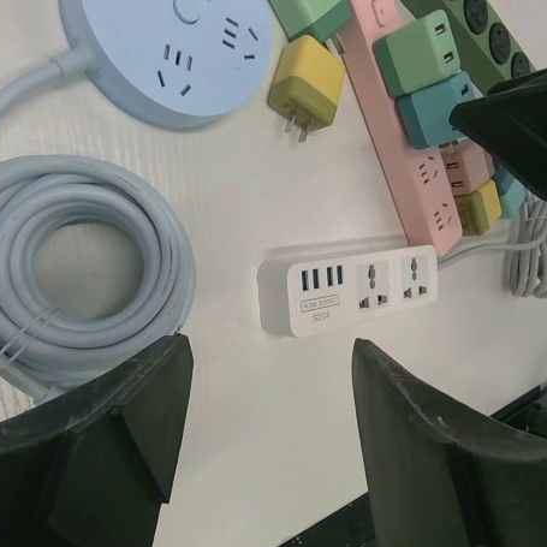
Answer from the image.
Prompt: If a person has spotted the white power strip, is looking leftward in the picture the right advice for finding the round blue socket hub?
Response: Yes.

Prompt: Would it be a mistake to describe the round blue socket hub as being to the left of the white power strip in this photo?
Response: No.

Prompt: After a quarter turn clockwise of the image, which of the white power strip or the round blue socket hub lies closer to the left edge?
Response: The white power strip.

